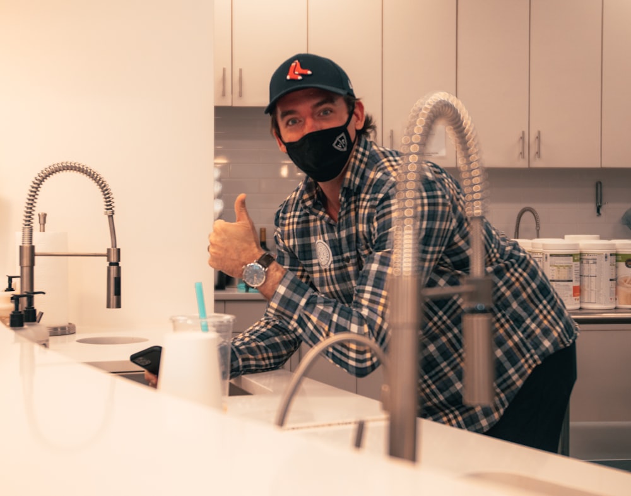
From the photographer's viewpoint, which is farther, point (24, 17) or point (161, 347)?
point (24, 17)

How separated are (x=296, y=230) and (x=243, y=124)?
2.28 m

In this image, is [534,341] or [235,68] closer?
[534,341]

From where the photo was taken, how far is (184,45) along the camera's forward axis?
84.7 inches

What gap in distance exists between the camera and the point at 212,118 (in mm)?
2178

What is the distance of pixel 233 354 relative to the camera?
1.42 metres

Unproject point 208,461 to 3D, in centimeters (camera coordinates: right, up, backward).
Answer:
(-7, -14, -41)

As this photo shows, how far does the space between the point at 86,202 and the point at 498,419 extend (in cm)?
145

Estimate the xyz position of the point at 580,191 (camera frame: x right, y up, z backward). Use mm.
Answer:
(1597, 340, -3893)

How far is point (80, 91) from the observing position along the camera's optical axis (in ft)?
6.97

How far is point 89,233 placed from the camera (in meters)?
2.13

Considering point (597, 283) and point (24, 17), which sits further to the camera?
point (597, 283)

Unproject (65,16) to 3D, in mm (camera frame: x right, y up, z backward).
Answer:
(-817, 758, -2113)

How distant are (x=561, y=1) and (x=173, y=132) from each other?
98.3 inches

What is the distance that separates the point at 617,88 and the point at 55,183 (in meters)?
3.01

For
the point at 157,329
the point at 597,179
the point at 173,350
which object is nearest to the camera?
the point at 173,350

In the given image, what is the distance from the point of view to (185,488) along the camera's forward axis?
1.24 ft

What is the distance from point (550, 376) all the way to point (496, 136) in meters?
2.30

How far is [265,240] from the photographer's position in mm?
3656

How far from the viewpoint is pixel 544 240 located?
313 centimetres

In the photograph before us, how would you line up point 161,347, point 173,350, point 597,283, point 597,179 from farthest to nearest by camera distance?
point 597,179, point 597,283, point 161,347, point 173,350

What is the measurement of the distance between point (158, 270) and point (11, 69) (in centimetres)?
80

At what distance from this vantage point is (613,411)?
305 centimetres
